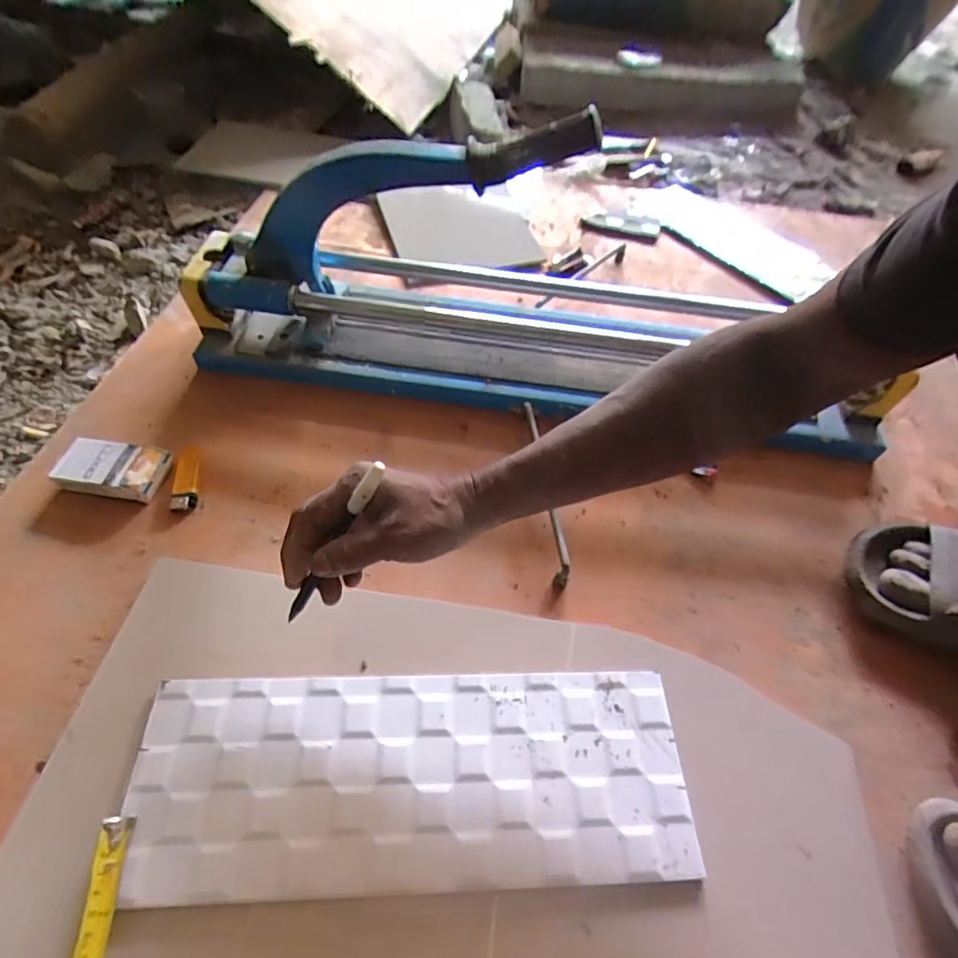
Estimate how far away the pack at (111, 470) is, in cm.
54.4
